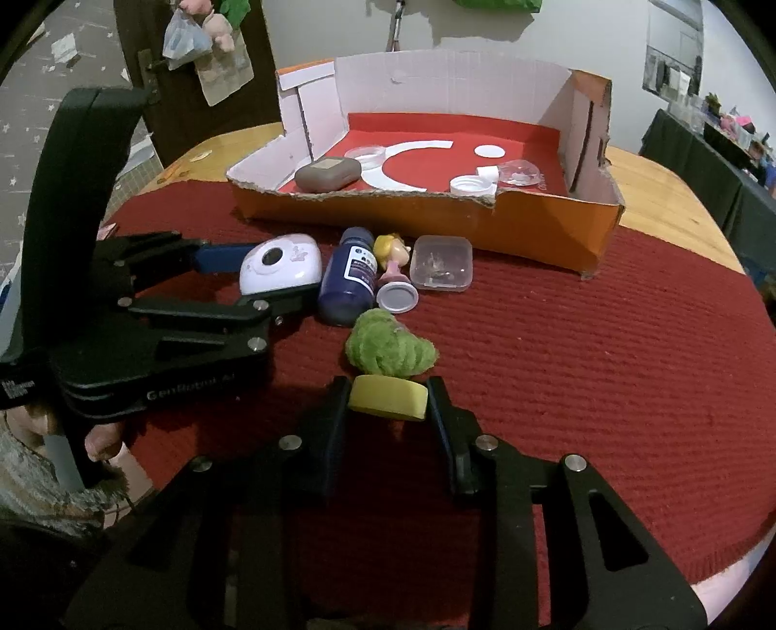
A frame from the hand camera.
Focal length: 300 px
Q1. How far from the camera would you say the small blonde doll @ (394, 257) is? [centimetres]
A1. ~16.2cm

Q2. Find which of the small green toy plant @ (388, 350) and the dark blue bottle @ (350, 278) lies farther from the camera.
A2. the dark blue bottle

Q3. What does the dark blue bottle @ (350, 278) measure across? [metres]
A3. ~0.026m

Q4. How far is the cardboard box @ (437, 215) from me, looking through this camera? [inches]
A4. ~5.8in

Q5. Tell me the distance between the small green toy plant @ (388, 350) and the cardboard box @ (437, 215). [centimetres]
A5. ~7.8cm

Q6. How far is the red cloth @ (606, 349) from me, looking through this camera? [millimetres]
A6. ~125mm

